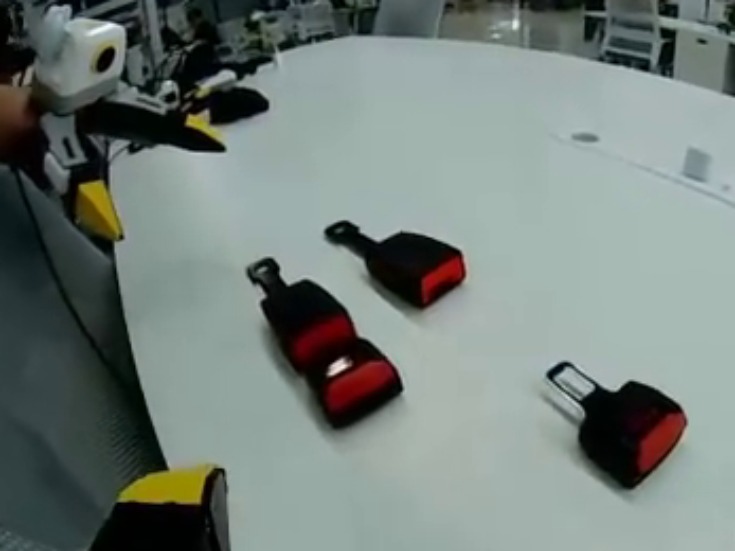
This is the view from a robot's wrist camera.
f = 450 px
Prompt: What depth would a depth sensor at the camera report for point (238, 488)? [mm] Reply in plain English.
Response: The depth is 246 mm.

Prompt: What depth would a depth sensor at the camera report for point (685, 285)? [mm] Reply in plain English.
Response: The depth is 325 mm.

Prompt: What depth would a depth sensor at the camera report for point (138, 170)? [mm] Reply in plain English.
Response: The depth is 809 mm.

Prompt: What depth would a depth sensor at the camera report for point (314, 130)? [mm] Reply in plain English.
Response: The depth is 786 mm.

